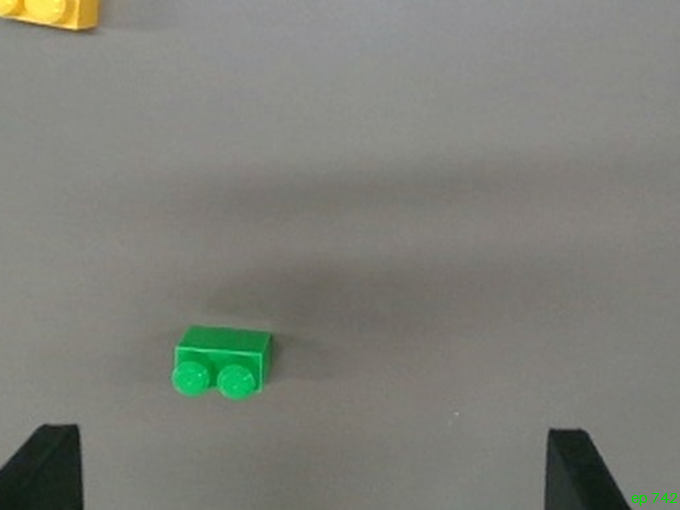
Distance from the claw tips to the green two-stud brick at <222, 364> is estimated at 41 centimetres.
